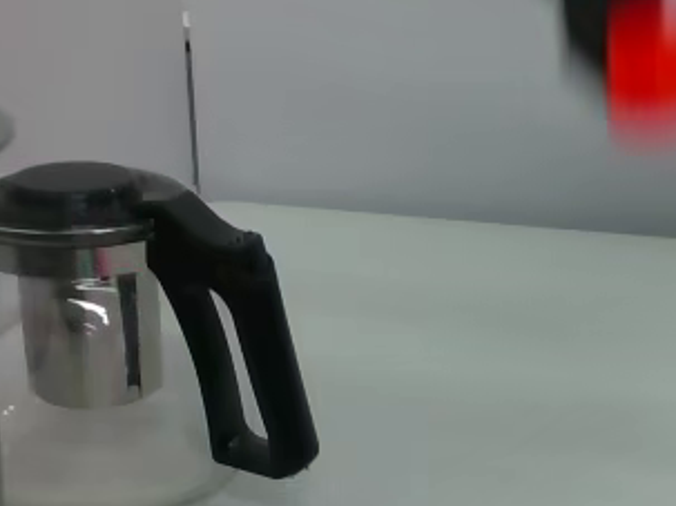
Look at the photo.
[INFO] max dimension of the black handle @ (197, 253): 11 cm
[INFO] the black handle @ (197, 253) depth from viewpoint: 47 cm
